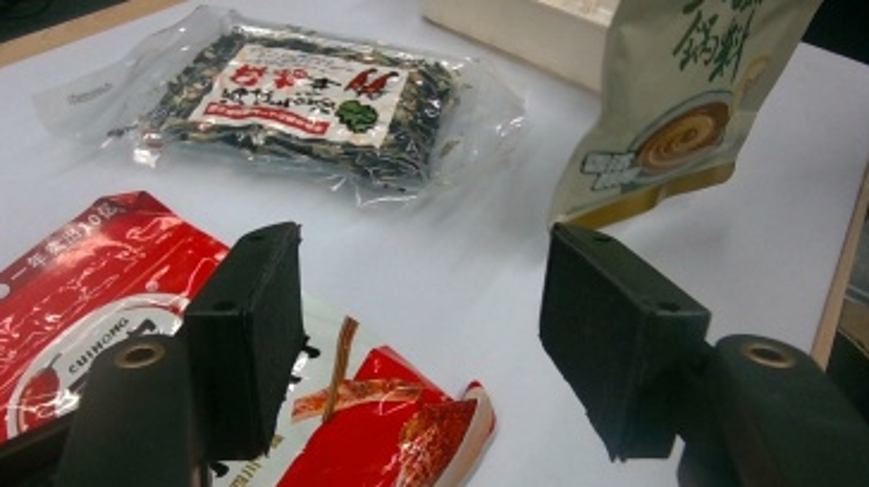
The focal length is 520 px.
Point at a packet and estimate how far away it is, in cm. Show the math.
Pixel: (385, 118)
Endpoints: (94, 71), (509, 142)
Size in pixels = sqrt((509 - 94)^2 + (142 - 71)^2) = 421 px
Real size ≈ 26.8 cm
Depth = focal length * real size / size in pixels = 520 * 26.8 / 421 = 33.1 cm
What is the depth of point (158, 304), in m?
0.231
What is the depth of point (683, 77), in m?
0.223
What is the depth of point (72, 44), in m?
0.384
